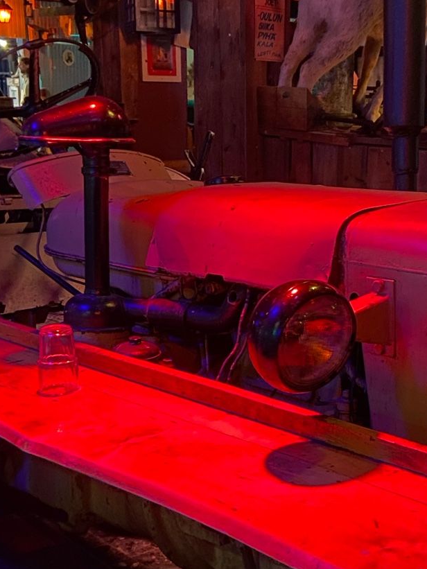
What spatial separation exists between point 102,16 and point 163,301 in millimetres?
10560

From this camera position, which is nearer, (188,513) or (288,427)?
(188,513)

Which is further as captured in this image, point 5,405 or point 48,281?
point 48,281

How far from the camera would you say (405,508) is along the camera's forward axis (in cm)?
155

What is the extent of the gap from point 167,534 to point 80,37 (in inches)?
409

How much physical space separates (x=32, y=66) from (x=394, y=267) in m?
1.45

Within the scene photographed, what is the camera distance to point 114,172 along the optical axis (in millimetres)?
2959

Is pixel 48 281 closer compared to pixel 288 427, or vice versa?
pixel 288 427

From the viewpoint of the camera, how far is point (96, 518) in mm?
2656

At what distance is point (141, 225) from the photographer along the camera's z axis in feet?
9.13

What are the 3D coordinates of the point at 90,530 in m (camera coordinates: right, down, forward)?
(-0.49, 0.99, 3.93)

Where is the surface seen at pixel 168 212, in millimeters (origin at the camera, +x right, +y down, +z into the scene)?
(-120, -196, 2711)

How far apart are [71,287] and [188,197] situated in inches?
24.8

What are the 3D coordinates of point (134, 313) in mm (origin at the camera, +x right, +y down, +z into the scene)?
(-202, 78, 2561)

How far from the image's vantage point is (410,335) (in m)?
1.94

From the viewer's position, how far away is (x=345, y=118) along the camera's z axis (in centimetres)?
601

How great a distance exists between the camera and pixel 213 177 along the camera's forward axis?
3562mm

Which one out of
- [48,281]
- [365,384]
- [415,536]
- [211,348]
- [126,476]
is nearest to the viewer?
[415,536]

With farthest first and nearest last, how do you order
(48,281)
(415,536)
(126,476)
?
(48,281), (126,476), (415,536)

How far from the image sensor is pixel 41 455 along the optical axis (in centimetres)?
188

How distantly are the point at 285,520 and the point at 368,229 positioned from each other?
787 millimetres

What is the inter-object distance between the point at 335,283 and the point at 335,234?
13 cm

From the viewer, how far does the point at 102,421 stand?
203 cm
